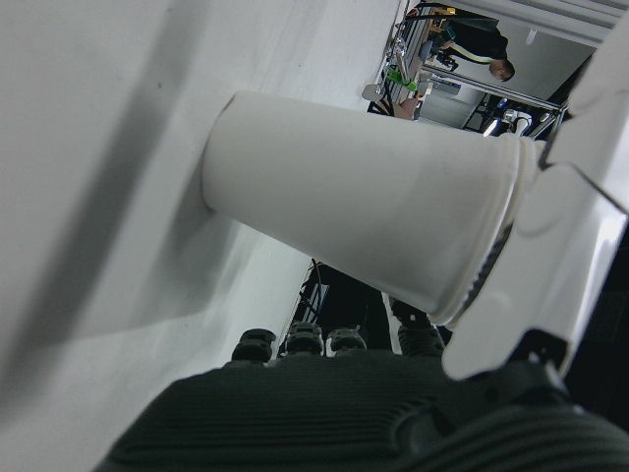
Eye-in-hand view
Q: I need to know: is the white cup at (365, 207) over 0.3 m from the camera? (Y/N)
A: N
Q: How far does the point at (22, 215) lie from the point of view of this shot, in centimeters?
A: About 10 cm from the camera.
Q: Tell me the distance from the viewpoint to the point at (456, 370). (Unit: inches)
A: The depth is 3 in.
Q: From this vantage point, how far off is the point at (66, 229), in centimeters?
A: Close to 11 cm.
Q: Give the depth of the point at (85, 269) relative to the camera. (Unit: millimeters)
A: The camera is 123 mm from the point at (85, 269).
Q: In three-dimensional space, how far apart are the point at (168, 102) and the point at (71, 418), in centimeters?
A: I'd say 10 cm.
